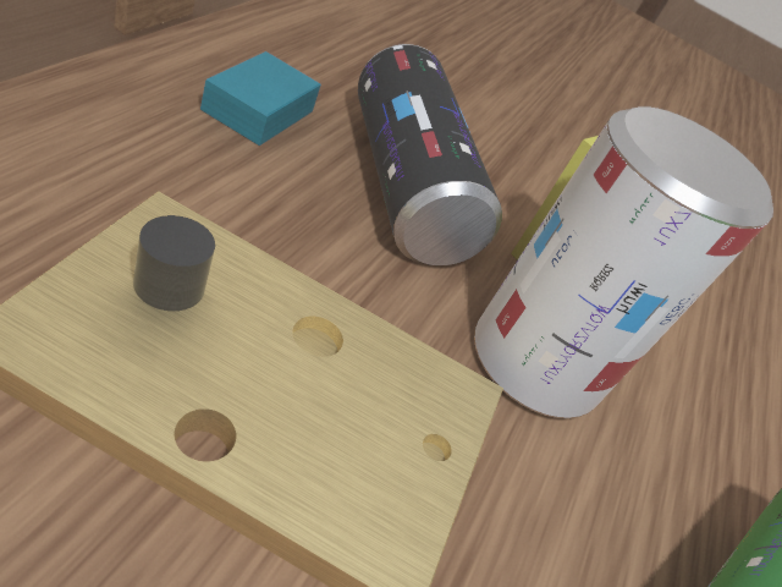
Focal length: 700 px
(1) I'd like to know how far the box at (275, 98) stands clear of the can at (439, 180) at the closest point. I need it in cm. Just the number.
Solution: 2
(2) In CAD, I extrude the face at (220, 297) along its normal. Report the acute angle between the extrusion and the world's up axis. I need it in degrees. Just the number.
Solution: 0
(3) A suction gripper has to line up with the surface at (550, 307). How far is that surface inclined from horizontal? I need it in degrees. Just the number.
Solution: 90
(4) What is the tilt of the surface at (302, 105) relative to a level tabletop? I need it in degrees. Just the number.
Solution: 90
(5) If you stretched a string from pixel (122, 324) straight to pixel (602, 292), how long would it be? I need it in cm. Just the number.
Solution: 17
